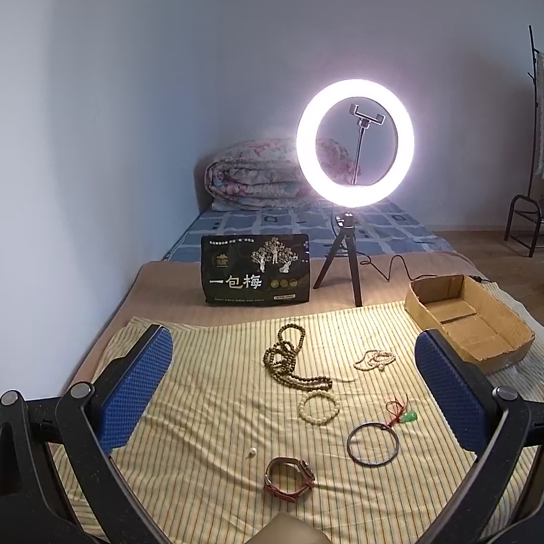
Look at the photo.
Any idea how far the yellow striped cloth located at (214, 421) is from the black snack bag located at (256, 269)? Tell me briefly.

I'd say 33.7 centimeters.

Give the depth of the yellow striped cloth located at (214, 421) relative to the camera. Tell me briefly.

Roughly 34.8 centimeters.

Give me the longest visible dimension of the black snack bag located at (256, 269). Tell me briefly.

23.5 centimeters.

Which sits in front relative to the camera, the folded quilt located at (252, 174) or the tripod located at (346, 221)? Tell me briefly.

The closer one is the tripod.

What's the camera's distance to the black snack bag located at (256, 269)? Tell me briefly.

It's 62.0 centimeters away.

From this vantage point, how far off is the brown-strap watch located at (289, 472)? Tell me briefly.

I'd say 28.0 centimeters.

